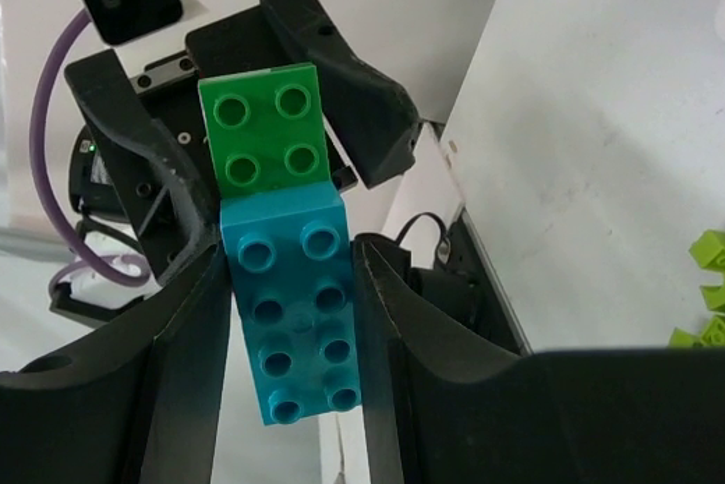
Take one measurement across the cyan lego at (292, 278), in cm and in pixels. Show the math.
True size ~ 6.5 cm
Opposite edges: (277, 191), (316, 414)
Size in the image = sqrt((316 - 277)**2 + (414 - 191)**2) = 226 px
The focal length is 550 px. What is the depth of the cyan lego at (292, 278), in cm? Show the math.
Depth = focal length * true size / size in the image = 550 * 6.5 / 226 = 15.8 cm
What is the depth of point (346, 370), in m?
0.15
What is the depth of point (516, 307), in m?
0.45
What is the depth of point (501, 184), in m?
0.51
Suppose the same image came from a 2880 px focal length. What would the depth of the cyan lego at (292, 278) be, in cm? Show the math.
Depth = focal length * true size / size in the image = 2880 * 6.5 / 226 = 82.8 cm
